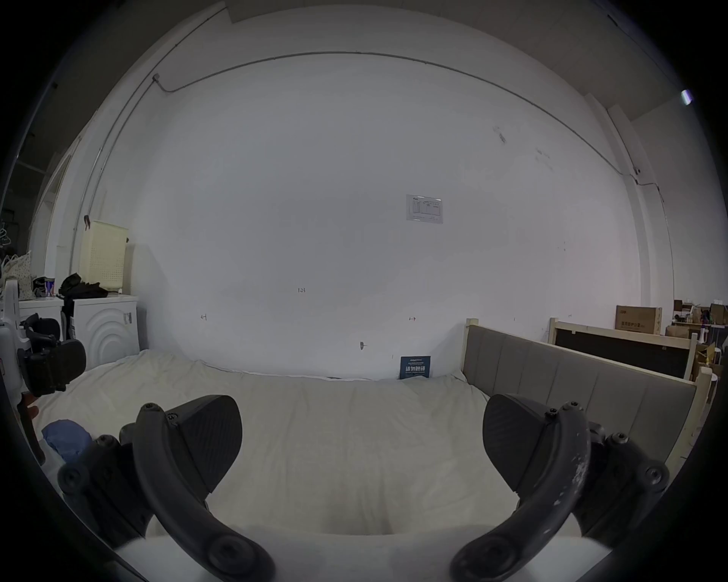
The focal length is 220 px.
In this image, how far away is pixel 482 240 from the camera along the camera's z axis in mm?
1209

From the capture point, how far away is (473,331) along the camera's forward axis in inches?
41.28

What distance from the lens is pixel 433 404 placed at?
784 mm

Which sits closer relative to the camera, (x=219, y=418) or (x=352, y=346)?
(x=219, y=418)

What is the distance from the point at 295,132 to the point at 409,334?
4.838ft

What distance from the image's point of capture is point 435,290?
1185 mm

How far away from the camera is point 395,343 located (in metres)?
1.167

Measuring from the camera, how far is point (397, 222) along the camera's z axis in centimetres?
117.4

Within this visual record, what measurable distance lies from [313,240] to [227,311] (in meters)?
0.665

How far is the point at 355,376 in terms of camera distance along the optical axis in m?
1.147

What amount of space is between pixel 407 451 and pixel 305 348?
30.84 inches

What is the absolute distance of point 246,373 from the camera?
1004mm

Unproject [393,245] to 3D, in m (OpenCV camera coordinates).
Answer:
(0.161, -0.255, 1.171)

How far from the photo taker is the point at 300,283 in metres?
1.135

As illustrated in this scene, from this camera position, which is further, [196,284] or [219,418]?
[196,284]

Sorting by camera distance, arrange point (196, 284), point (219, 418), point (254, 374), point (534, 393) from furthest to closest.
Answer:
point (196, 284)
point (254, 374)
point (534, 393)
point (219, 418)

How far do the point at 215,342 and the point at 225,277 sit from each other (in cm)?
40.0

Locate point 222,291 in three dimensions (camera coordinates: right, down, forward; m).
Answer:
(-0.842, 0.000, 1.101)

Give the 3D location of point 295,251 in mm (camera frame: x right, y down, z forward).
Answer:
(-377, -219, 1135)

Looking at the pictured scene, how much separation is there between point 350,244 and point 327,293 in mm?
294

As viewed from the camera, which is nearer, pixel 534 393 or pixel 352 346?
pixel 534 393

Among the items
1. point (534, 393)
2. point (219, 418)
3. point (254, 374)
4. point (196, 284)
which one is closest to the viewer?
point (219, 418)

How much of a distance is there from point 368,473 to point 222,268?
1250mm
